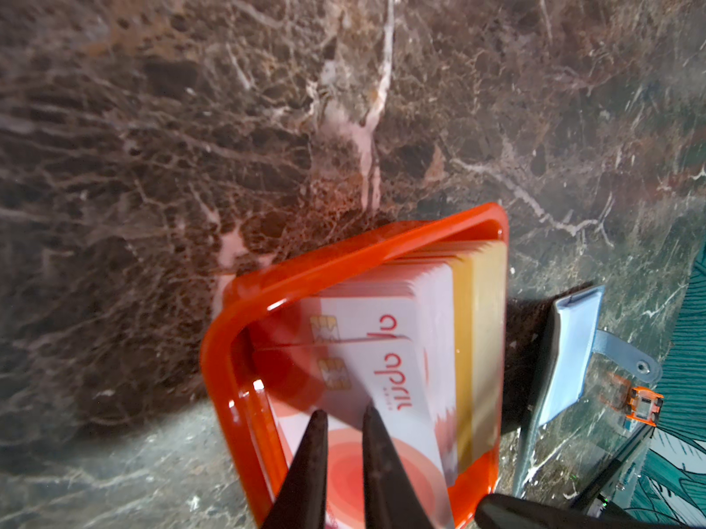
What's the spatial distance between the surface at <668, 217> and the surface at <429, 41>? Somewhere around 0.396 m.
What's the spatial distance between the surface at <160, 443> and the surface at <29, 507>? Somewhere around 0.031 m.
What's the spatial distance between the surface at <110, 278> and the surface at <39, 477>? Somewhere around 0.055 m.
From where this photo was taken, how far away is the surface at <408, 415>? About 0.093 m from the camera.
hey which is further back, the surface at <668, 217> or the surface at <110, 278> The more distant is the surface at <668, 217>.
